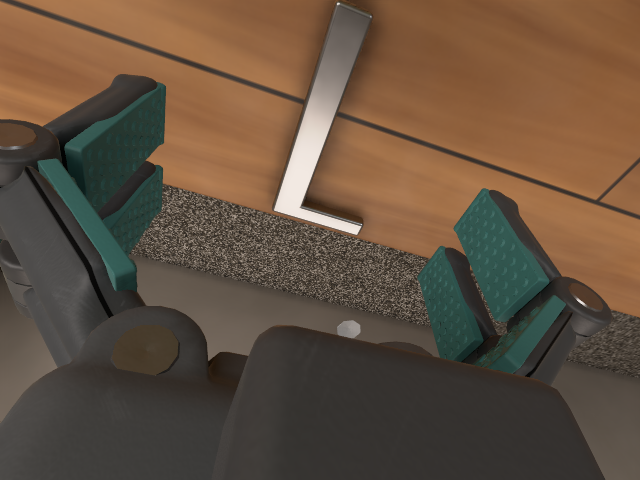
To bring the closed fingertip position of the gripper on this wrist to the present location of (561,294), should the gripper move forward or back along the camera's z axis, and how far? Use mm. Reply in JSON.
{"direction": "back", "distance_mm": 43}

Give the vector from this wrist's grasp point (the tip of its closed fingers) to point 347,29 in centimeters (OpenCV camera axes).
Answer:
(1.3, -6.6, 0.3)

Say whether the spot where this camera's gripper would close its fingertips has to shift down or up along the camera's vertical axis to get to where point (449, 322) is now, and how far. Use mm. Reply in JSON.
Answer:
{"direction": "down", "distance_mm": 46}

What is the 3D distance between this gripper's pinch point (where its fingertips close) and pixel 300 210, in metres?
0.061

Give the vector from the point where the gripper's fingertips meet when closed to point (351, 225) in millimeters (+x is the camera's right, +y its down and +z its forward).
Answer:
(20, 8, 66)

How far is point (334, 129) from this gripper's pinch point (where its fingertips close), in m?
0.054

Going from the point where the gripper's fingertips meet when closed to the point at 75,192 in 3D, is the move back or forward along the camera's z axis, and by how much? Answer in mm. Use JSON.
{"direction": "back", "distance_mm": 70}

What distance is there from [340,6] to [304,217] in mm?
101

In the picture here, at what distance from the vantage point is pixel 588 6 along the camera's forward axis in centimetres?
13.6

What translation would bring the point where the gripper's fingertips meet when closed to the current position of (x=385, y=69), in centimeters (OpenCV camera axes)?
(3.0, -5.9, 1.9)

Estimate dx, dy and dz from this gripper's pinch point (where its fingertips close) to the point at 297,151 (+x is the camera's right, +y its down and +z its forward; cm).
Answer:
(-0.9, -2.7, 3.7)

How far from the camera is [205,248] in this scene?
3.994 ft

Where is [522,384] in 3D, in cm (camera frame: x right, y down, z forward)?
(1.9, 1.4, 3.3)

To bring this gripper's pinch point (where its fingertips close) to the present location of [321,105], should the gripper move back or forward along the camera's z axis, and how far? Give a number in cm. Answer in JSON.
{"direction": "forward", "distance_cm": 2.2}

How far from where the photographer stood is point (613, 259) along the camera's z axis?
220 mm

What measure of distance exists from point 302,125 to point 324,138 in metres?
0.012

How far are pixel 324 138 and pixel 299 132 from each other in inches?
0.48

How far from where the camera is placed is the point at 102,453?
3.7 centimetres

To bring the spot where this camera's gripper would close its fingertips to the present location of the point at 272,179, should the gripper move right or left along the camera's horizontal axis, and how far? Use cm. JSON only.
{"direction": "left", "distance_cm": 2.4}

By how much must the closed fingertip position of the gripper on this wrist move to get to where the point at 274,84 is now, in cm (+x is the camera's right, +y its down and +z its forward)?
(-1.9, -5.5, 2.5)
